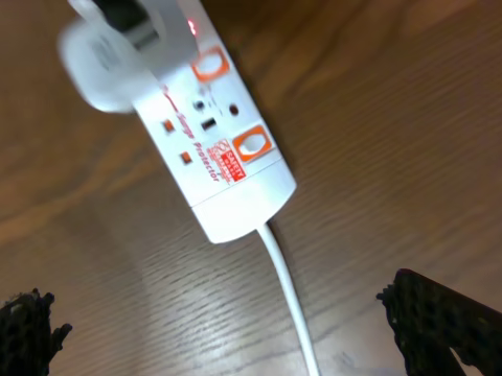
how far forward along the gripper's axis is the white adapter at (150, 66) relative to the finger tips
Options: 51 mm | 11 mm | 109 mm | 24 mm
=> 109 mm
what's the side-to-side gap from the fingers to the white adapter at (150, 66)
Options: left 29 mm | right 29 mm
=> left 29 mm
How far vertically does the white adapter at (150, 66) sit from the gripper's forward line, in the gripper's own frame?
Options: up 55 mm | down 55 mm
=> up 55 mm
